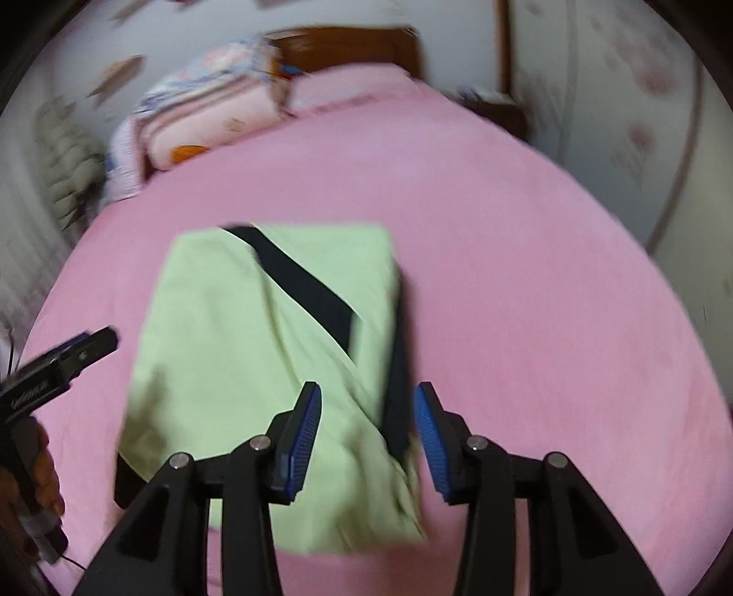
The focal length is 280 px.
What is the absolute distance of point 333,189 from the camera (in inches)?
17.67

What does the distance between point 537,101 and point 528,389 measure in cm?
169.6

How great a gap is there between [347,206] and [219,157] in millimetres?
742

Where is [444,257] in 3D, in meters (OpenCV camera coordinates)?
(0.086, -0.068, 0.307)

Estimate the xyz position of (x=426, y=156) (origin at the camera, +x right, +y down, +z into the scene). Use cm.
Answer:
(11.8, -32.7, 50.1)

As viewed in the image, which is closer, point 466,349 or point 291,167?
point 466,349

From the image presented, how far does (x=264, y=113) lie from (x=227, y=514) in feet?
3.967

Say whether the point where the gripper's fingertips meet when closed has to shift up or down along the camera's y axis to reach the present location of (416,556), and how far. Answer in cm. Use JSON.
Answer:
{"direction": "down", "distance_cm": 12.2}

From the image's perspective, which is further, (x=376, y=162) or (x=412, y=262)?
(x=376, y=162)

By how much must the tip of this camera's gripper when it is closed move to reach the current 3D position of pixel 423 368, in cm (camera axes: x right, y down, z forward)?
(4.5, 0.5, 10.0)

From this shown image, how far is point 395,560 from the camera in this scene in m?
0.137

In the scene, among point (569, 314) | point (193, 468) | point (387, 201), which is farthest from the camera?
point (387, 201)

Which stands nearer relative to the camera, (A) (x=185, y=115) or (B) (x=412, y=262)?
(B) (x=412, y=262)

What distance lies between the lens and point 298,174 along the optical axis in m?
0.520

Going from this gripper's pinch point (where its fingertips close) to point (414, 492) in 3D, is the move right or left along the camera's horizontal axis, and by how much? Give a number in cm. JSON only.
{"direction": "right", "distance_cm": 3.0}

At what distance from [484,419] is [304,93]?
4.676ft

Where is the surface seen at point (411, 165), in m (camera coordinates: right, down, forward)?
(0.081, -0.287, 0.477)

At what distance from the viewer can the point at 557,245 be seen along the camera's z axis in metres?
0.299

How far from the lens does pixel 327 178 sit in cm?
48.6

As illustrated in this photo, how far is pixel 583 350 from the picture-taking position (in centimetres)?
20.9

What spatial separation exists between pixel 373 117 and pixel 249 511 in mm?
1014

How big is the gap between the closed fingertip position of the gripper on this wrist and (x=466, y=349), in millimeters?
134

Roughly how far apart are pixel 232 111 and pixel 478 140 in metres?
0.909

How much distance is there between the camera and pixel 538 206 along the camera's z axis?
1.166 feet

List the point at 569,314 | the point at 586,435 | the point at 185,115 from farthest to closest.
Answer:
the point at 185,115
the point at 569,314
the point at 586,435

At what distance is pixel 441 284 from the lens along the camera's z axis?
0.930 ft

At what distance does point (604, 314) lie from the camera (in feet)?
0.741
